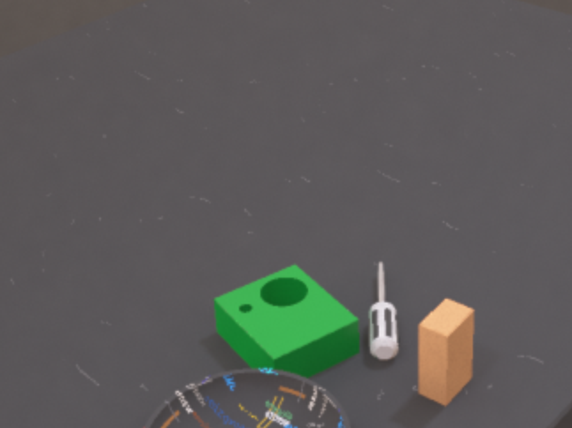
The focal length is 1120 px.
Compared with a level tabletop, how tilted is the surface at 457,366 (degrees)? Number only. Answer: 90
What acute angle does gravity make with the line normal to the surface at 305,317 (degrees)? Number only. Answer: 0
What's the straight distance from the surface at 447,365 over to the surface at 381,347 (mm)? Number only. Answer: 57
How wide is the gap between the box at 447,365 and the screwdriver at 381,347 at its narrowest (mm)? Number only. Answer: 27
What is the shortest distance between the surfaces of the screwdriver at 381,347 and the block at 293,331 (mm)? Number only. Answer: 6
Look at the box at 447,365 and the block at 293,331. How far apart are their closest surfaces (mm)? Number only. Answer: 51
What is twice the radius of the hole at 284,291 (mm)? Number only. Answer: 31
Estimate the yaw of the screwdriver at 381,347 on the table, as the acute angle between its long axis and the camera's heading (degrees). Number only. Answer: 5
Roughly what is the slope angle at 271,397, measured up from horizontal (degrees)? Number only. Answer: 44
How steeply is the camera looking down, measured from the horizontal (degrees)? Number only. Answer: 33
